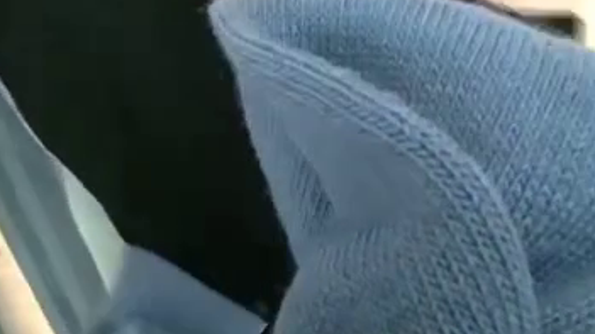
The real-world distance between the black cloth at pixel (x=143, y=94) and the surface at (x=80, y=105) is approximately 2.6 cm.
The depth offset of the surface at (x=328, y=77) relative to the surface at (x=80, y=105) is -13.7 cm.
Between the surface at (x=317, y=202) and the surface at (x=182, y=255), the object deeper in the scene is the surface at (x=182, y=255).
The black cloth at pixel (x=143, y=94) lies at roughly 21.0 cm from the camera.
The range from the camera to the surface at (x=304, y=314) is 7.5 cm.
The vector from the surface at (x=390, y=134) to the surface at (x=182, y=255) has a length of 18.0 cm.
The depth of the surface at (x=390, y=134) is 7.1 cm.
